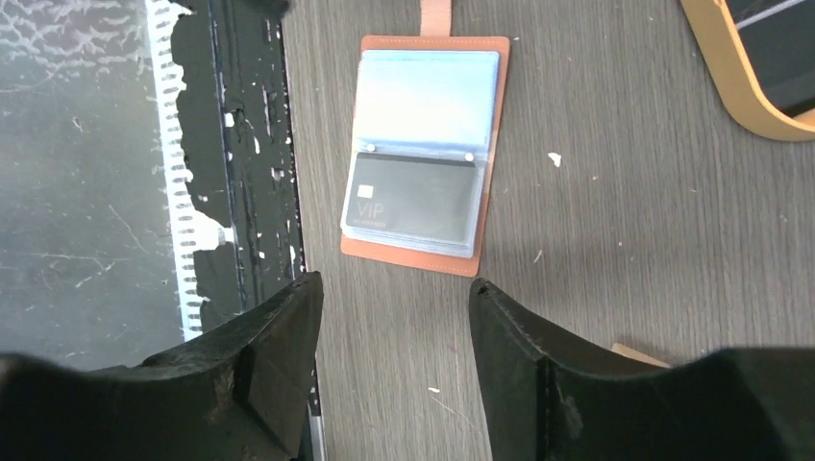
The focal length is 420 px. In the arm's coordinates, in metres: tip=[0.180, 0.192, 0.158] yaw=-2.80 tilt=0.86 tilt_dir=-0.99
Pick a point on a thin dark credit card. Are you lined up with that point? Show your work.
Thin dark credit card: at (411, 201)
Where the gripper would land if lowered straight down: (448, 253)
Offset right in the picture ≈ -0.025 m
Offset up in the picture ≈ 0.035 m
Picture right, in the arm's axes = (cos(yaw), sin(yaw)) = (cos(-2.80), sin(-2.80)) = (-0.942, -0.335)
Picture up, in the arm's axes = (-sin(yaw), cos(yaw)) = (0.335, -0.942)
Move = offset right · picture right + offset up · picture up = -0.025 · (-0.942, -0.335) + 0.035 · (0.335, -0.942) = (0.035, -0.025) m
Target = tip + move = (0.180, 0.192) + (0.035, -0.025) = (0.215, 0.167) m
Length of the move = √(0.035² + (-0.025)²) = 0.043 m
Lined up (within 0.02 m)? 0.043 ≥ 0.02, so no
